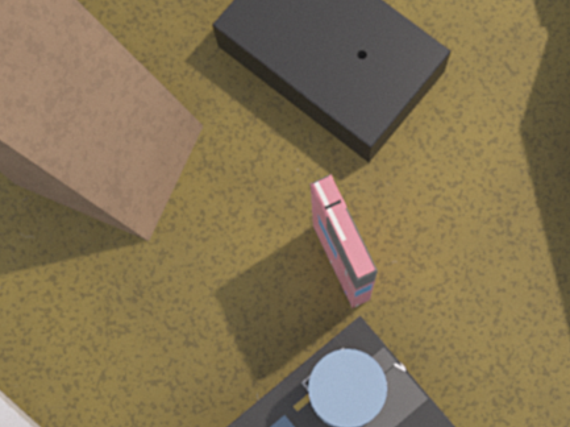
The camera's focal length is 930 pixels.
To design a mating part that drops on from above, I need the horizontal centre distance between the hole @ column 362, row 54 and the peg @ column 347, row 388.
14.6 centimetres
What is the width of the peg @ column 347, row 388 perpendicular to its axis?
3.0 centimetres
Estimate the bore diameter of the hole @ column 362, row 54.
0.4 centimetres
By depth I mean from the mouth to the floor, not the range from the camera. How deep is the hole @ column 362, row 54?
0.5 centimetres
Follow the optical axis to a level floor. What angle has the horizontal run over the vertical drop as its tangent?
15°
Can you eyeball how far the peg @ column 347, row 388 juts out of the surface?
2.9 centimetres
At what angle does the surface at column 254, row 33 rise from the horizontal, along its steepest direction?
0°
